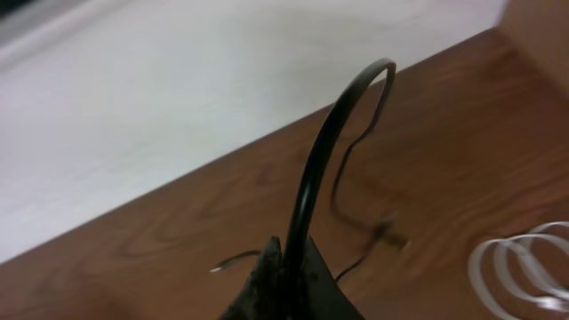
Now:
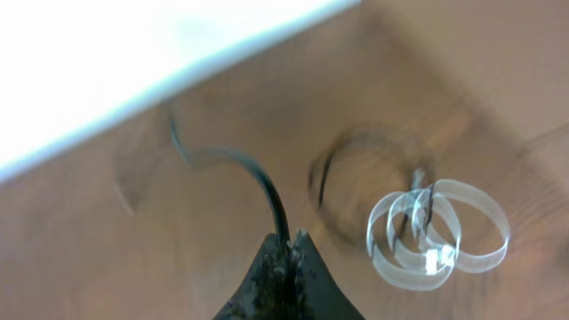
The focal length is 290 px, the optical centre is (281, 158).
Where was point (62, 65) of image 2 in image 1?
[238, 96]
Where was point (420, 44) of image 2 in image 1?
out of view
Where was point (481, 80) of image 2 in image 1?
out of view
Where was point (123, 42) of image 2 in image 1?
[279, 78]
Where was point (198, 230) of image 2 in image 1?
[319, 231]
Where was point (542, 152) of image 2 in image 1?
out of view
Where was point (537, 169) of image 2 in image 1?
out of view
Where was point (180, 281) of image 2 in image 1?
hidden
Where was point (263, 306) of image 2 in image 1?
on the gripper
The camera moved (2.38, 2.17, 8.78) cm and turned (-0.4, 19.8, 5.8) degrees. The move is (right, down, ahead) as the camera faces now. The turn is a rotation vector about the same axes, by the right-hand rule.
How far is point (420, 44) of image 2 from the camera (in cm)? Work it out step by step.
Match in image 1: out of view, so can't triangulate
Depth ≈ 56.0 cm
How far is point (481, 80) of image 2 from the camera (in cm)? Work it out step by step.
Match in image 1: out of view, so can't triangulate
Depth ≈ 49.5 cm
